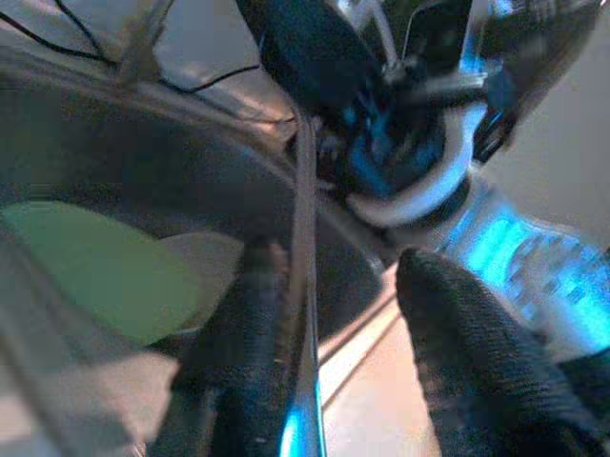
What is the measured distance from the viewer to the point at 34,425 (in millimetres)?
144

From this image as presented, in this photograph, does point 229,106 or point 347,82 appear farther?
point 229,106

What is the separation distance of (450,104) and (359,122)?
35mm

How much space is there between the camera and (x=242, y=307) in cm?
6.9

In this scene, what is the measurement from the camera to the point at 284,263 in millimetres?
87

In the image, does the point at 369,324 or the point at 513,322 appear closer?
the point at 513,322

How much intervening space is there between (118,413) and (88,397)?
15mm

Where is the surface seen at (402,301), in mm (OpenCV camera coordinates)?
(24, 18, 96)

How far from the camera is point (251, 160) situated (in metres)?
0.59

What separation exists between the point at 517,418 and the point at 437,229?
0.14m

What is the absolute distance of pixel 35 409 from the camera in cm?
14.8

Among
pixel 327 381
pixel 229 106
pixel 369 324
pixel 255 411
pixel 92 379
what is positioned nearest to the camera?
pixel 255 411

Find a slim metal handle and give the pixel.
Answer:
(303,286)

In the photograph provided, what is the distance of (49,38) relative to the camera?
428 mm

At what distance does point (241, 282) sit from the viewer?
0.08 meters

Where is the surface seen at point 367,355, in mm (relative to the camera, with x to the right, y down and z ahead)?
(50, 108, 328)

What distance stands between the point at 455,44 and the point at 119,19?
1.364ft

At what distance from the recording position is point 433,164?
0.501ft
